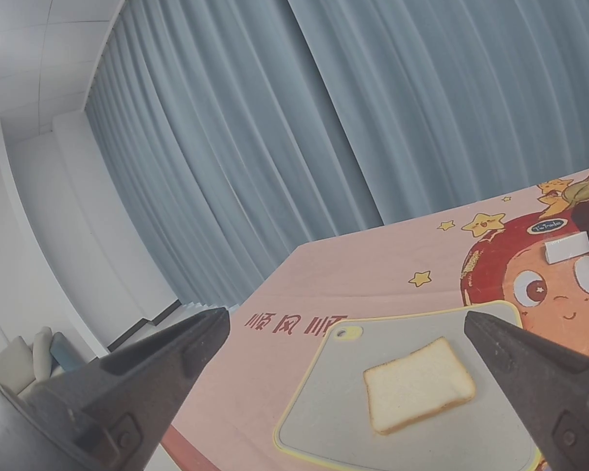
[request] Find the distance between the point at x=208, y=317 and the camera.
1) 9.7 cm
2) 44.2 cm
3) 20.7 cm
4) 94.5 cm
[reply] 1
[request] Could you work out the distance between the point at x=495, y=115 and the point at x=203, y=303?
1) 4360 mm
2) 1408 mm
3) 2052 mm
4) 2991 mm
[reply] 4
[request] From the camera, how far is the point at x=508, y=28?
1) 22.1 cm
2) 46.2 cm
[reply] 2
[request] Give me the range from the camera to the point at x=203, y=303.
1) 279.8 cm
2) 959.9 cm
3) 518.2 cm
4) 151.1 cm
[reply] 1
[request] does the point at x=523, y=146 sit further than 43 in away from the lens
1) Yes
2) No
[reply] 2
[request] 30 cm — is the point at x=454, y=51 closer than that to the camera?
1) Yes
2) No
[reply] 2
